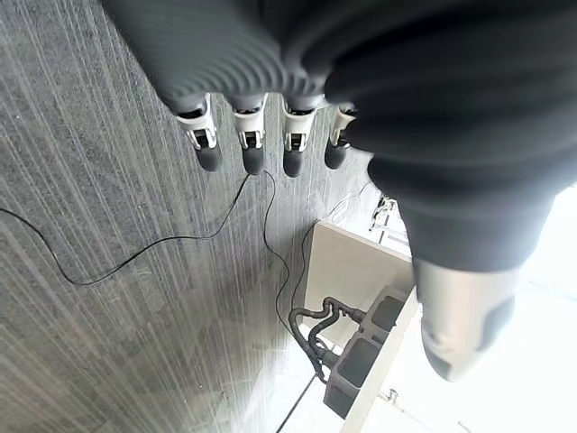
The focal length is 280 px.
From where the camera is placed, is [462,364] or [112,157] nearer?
[462,364]

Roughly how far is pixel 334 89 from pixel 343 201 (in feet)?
6.728

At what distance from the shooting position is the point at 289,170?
169 mm

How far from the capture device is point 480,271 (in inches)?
2.56

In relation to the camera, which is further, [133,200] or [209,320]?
[209,320]

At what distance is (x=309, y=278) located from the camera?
208.5 centimetres

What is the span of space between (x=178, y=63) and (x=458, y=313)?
9.9 centimetres

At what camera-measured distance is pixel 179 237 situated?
92.3cm

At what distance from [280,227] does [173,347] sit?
716 millimetres

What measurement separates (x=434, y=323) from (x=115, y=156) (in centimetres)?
77.1

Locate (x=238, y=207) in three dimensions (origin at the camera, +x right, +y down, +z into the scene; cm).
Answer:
(-22.2, -10.5, 110.8)

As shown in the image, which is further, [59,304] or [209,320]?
[209,320]

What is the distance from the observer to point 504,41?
35 mm

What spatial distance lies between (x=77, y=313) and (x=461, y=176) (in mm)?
943

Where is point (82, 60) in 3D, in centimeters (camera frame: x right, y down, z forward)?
(-41.4, -34.0, 54.2)

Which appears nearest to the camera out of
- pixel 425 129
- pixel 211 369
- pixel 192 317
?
pixel 425 129

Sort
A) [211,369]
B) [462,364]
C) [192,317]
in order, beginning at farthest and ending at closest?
1. [211,369]
2. [192,317]
3. [462,364]

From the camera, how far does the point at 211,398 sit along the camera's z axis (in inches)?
61.49

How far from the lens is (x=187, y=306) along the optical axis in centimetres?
109.2

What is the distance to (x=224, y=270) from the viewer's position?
1.189 metres

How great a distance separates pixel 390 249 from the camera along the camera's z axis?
1.594m

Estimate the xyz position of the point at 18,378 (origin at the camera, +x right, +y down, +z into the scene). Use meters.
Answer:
(-0.679, 0.353, 0.677)

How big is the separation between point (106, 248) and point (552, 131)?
34.43 inches
